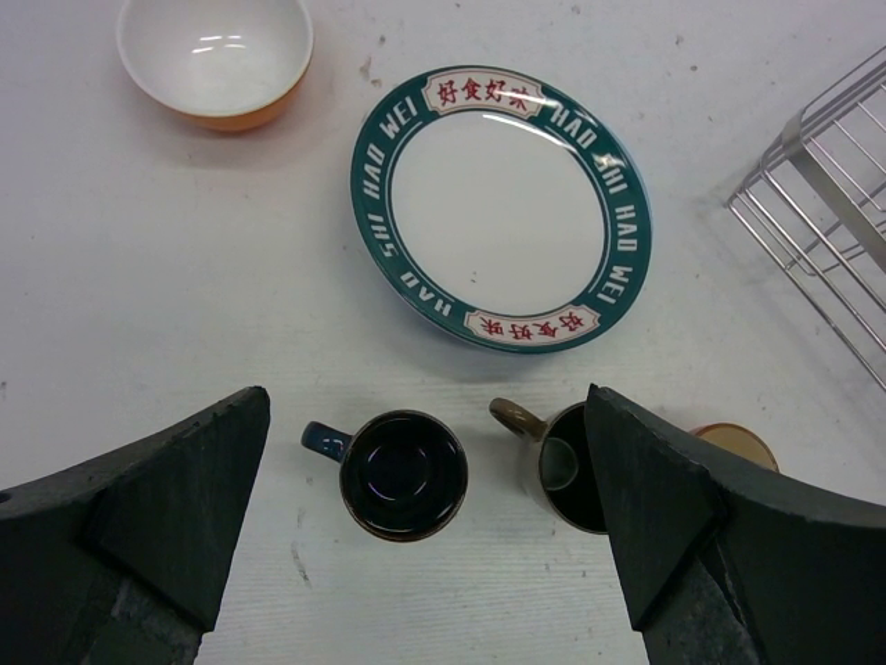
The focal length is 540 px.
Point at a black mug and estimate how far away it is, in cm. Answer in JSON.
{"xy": [404, 463], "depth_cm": 32.8}
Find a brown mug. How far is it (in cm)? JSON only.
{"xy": [558, 478], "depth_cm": 34.9}
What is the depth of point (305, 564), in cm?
32.4
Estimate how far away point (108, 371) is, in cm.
33.2
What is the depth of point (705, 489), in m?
0.082
